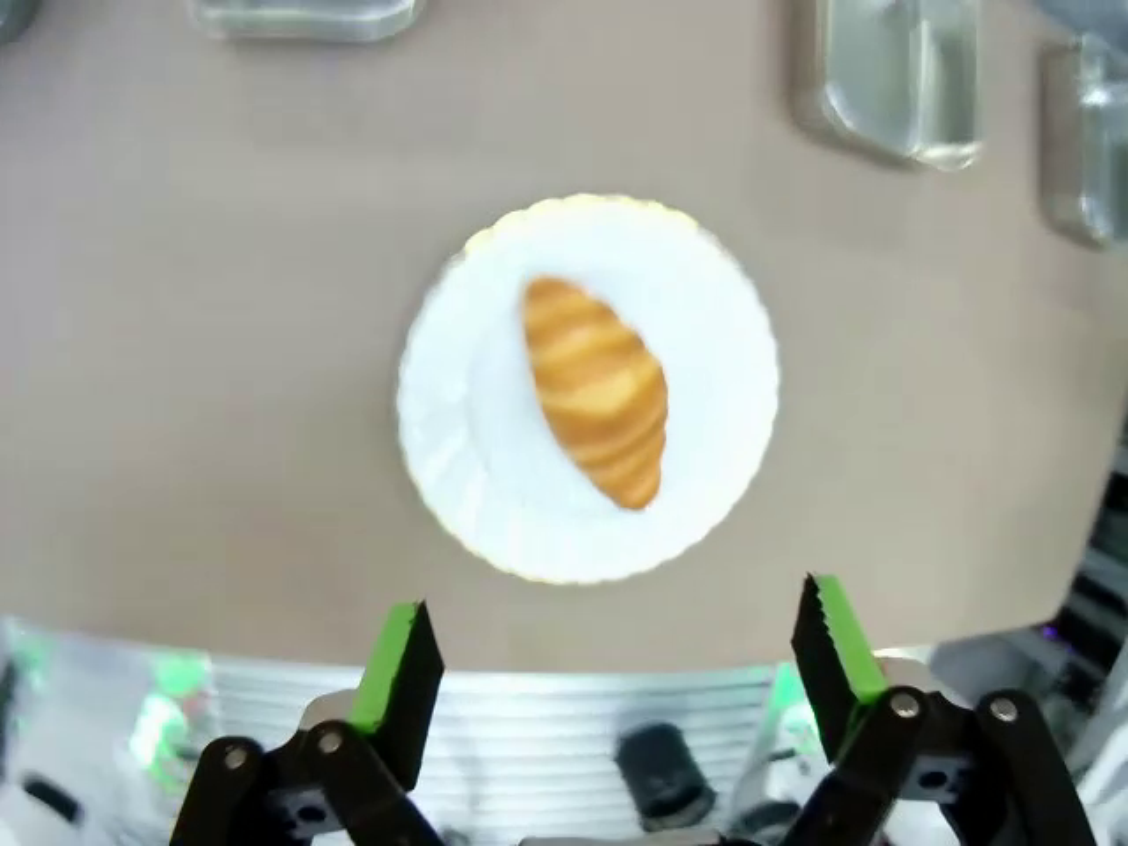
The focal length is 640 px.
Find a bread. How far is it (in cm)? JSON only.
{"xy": [596, 388], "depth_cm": 31.9}
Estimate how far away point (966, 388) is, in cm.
43.3
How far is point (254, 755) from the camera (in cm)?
8.6
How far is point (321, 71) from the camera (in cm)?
29.2
